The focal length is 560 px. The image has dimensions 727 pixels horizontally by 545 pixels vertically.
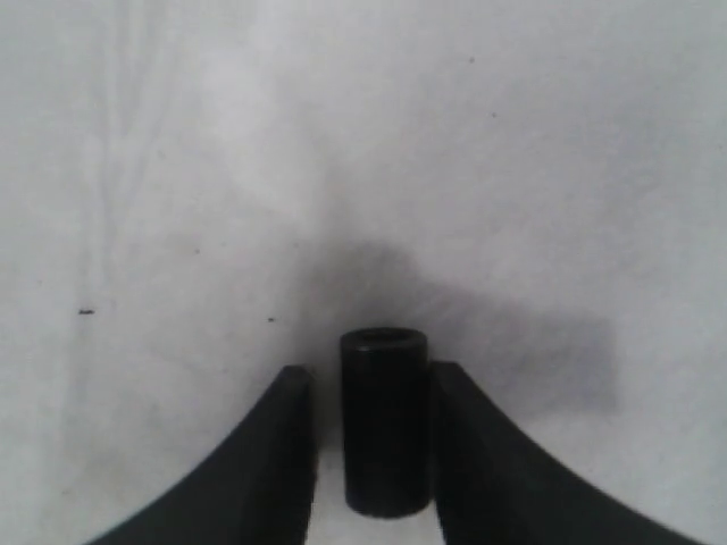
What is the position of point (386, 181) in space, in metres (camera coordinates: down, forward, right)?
(-0.015, 0.123, 0.005)

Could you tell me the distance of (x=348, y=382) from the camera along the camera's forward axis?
11.3cm

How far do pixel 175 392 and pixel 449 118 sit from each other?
0.09 m

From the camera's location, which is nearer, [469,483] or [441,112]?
[469,483]

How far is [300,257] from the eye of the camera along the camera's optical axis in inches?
4.85

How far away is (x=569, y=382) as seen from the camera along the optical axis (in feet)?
0.42

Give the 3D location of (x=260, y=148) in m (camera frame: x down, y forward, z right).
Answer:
(-0.022, 0.121, -0.022)

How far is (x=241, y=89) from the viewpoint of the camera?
12.0 cm

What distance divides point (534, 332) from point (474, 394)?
35mm

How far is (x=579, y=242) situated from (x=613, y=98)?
0.03 metres

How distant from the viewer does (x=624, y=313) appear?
0.13 meters

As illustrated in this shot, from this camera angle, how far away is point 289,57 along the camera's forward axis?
120 millimetres

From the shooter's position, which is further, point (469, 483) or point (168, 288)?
point (168, 288)

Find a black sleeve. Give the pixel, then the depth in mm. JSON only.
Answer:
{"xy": [385, 436], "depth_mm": 110}

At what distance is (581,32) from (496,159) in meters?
0.03

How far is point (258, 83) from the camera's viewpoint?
120 mm

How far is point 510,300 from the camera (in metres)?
0.13
